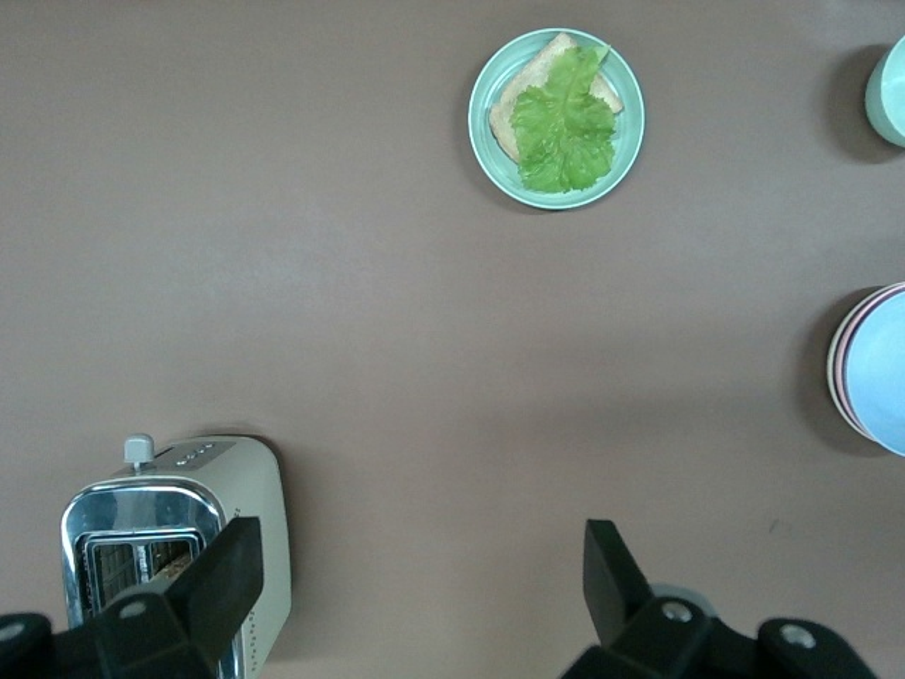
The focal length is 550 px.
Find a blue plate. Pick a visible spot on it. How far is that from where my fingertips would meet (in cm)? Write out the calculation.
Where the fingertips would meet: at (422, 552), depth ≈ 16.4 cm
Blue plate: at (874, 357), depth ≈ 61.9 cm
Forward = object depth - fingertip depth = 61.9 - 16.4 = 45.5 cm
Right of the fingertips ≈ 48.6 cm
Down from the fingertips ≈ -4.9 cm
Distance = √(forward² + right² + down²) = √(45.5² + 48.6² + (-4.9)²) = 66.8 cm
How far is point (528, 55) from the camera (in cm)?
62.0
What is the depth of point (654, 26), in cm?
62.9
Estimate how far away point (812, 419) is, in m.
0.67
